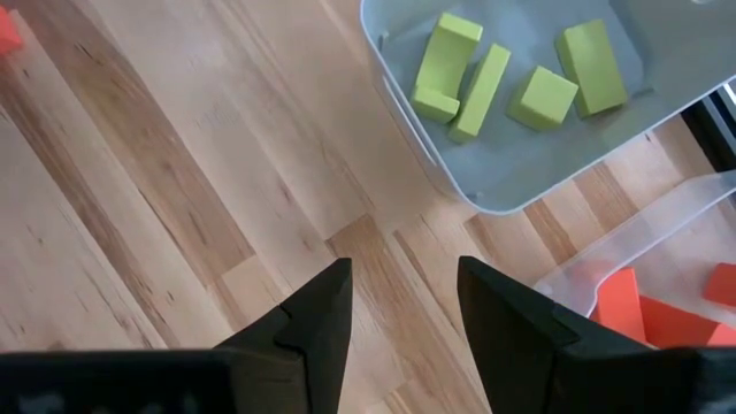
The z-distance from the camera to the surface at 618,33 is 268 mm.
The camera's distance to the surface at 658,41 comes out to 254 mm.
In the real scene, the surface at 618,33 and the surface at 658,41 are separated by 26 mm, point to point.
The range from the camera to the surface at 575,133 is 268 mm.
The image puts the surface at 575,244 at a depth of 279 mm.
